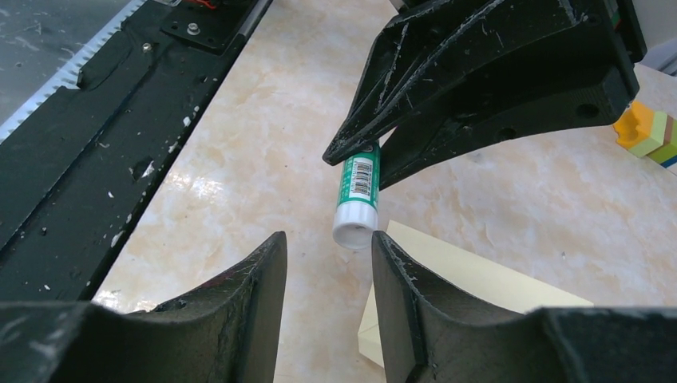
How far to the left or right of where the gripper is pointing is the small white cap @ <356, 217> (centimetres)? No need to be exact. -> 1 centimeter right.
